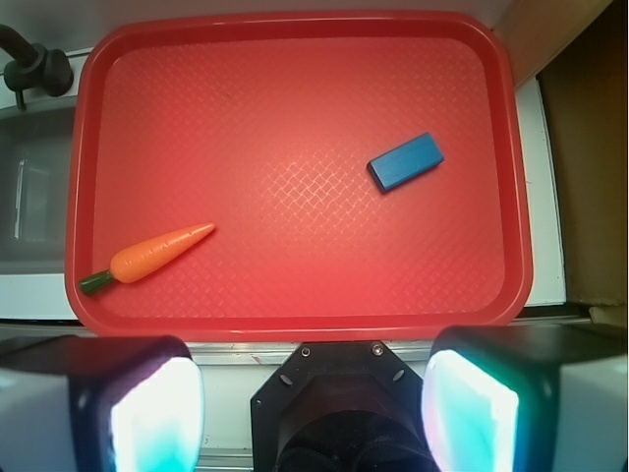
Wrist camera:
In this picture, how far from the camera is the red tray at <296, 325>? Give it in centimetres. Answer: about 27.9 centimetres
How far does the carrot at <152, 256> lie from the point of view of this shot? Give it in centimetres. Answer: about 27.9 centimetres
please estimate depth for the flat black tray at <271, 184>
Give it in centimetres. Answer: I don't see a flat black tray.
